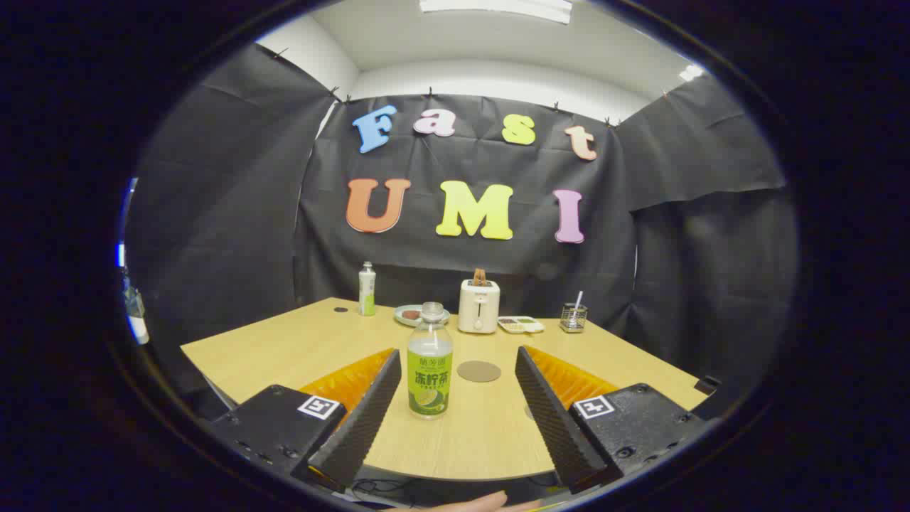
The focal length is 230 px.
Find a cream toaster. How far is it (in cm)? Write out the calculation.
Location: (479, 306)
Edges: (459, 305), (498, 307)
Size in the image = sqrt((498 - 459)^2 + (307 - 305)^2) = 39 px
Real size: about 12.3 cm
Depth = focal length * real size / size in the image = 230 * 12.3 / 39 = 72.5 cm
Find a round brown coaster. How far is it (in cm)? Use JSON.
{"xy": [479, 372], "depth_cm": 43.6}
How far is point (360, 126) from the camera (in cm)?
98.3
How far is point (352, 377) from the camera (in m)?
0.098
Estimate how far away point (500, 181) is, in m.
1.026
